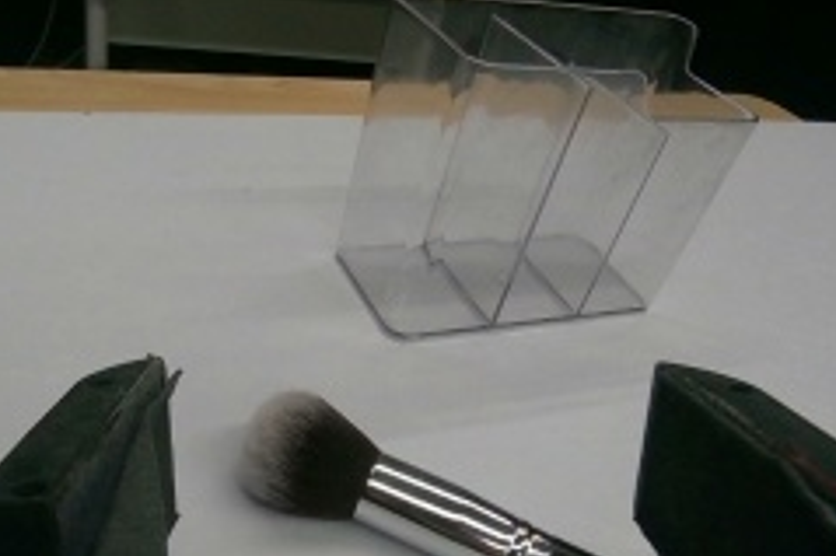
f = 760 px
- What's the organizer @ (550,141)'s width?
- 13.3 cm.
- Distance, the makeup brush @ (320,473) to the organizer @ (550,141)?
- 12.6 cm.
